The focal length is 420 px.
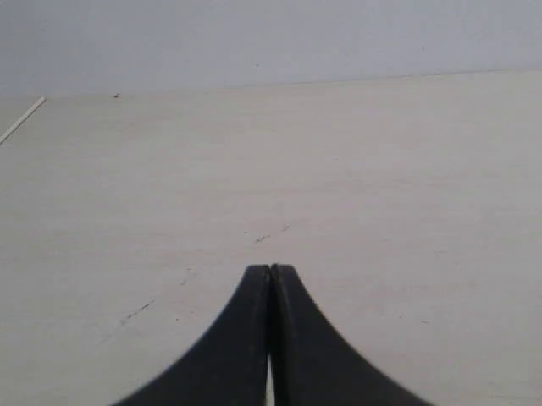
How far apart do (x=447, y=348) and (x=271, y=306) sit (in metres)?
0.236

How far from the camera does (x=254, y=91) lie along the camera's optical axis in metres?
0.650

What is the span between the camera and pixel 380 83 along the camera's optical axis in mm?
642

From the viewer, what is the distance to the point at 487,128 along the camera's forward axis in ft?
1.678

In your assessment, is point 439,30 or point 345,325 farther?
point 439,30

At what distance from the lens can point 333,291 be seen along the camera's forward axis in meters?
0.325

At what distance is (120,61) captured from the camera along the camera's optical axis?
0.642 m

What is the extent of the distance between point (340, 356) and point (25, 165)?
539 mm

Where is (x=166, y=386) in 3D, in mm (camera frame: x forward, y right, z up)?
(61, -15, -30)

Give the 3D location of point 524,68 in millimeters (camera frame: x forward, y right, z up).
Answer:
(645, 390, 178)

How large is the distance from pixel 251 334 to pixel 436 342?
0.249 m

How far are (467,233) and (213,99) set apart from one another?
1.349 ft

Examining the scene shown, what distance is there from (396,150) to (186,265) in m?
0.274

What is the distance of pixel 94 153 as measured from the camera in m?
0.524

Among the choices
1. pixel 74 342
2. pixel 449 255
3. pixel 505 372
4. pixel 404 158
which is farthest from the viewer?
pixel 404 158

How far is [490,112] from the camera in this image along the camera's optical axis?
54.3 centimetres

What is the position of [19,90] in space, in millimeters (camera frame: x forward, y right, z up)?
(674, -401, 151)

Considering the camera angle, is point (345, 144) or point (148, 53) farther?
point (148, 53)

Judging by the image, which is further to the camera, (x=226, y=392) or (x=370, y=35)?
(x=370, y=35)

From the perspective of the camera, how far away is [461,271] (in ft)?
1.096

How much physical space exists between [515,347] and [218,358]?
28.1cm

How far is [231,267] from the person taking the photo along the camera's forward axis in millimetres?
353

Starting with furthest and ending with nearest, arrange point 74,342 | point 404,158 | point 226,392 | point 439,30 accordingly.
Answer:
point 439,30, point 404,158, point 74,342, point 226,392
